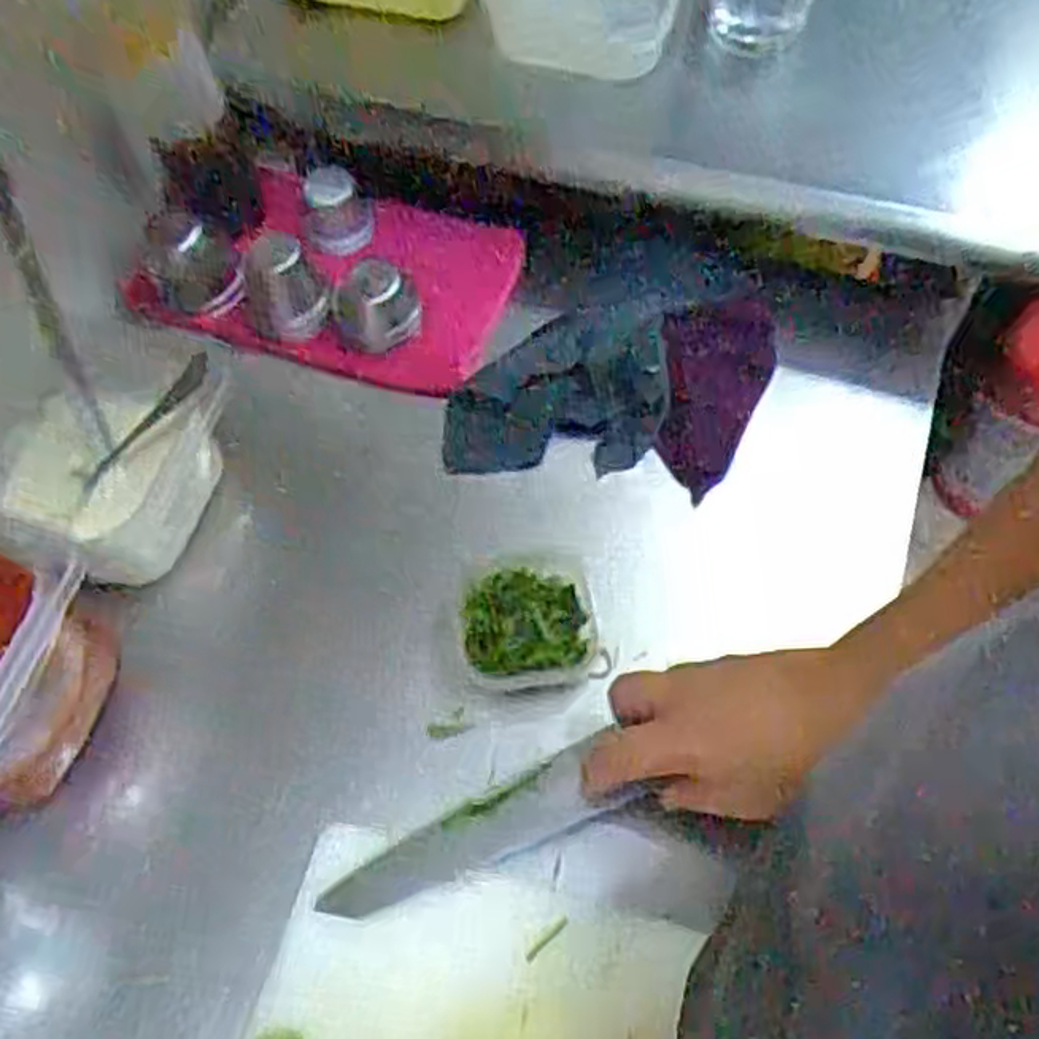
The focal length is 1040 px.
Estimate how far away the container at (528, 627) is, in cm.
64.7
